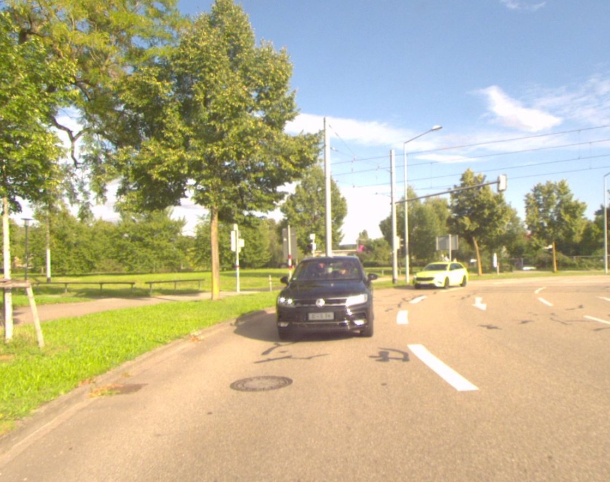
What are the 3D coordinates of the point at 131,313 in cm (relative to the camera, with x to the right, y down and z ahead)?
(-536, 230, 1608)

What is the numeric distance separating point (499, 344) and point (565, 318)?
413 centimetres

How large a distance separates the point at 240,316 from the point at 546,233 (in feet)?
137

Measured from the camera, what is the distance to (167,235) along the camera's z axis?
2542 inches

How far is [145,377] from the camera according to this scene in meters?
7.69

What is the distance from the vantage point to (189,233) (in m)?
66.8

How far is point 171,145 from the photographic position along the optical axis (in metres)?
16.1

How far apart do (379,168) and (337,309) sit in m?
21.4

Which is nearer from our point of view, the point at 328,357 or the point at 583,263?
the point at 328,357

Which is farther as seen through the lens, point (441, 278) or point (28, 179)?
point (441, 278)

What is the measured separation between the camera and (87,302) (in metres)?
20.9

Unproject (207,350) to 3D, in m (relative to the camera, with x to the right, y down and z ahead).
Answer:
(-1.83, 2.13, 9.70)

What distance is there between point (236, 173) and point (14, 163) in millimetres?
12941

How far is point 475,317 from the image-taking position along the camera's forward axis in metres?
13.1

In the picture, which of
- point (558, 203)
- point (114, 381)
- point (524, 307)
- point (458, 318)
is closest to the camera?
point (114, 381)

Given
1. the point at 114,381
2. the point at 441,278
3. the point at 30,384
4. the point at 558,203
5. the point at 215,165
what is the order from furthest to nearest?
the point at 558,203 > the point at 441,278 > the point at 215,165 > the point at 114,381 > the point at 30,384

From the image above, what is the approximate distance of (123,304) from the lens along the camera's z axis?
20.3 m

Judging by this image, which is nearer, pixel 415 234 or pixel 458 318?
pixel 458 318

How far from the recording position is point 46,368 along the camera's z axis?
25.6 feet

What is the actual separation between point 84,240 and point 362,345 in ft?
189

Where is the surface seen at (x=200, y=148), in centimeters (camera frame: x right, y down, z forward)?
(-308, -280, 1557)

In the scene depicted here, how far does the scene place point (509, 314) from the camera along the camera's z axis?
1335 centimetres

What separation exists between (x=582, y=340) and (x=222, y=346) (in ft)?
22.7
